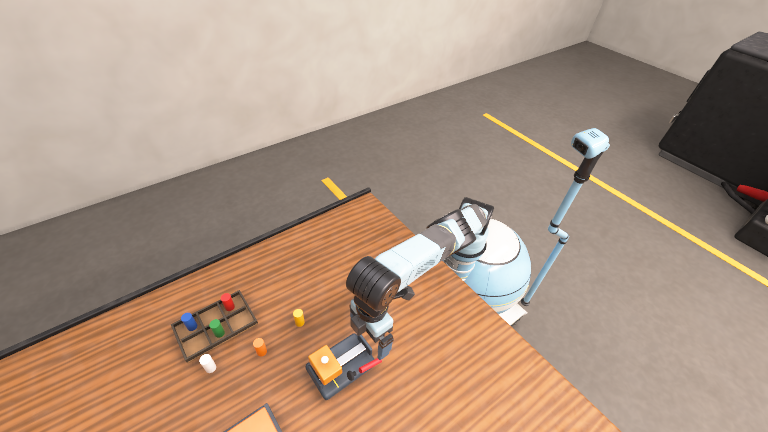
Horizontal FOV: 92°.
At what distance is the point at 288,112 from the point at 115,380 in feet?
9.022

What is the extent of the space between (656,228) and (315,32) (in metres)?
3.228

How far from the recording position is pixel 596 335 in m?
2.323

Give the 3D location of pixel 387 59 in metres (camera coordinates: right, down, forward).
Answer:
(0.035, -1.572, 3.748)

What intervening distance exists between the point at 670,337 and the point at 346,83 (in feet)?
10.624

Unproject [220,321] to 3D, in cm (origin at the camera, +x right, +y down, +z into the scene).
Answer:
(-51.7, 33.3, 117.9)

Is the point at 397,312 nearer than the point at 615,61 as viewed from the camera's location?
Yes

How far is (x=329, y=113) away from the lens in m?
3.709

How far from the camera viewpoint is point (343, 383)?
3.474 feet

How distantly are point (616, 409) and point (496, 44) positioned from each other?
13.620ft

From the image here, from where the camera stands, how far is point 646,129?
162.96 inches

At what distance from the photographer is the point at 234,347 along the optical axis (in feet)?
3.747

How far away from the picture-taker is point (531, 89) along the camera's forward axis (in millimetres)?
4660

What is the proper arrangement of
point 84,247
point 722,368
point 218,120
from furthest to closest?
point 218,120 > point 84,247 > point 722,368

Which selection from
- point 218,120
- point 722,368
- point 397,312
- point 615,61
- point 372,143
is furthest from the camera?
point 615,61

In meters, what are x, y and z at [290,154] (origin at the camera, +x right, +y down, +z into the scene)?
(-0.859, -0.565, 3.428)

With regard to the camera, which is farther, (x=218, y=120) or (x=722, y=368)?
(x=218, y=120)

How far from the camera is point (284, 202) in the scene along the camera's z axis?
298.3 cm

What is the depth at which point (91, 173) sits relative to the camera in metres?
2.706

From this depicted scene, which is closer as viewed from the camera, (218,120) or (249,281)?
(249,281)

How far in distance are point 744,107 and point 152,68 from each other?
15.043ft

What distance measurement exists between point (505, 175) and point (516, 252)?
1.755m

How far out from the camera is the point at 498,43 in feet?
15.358
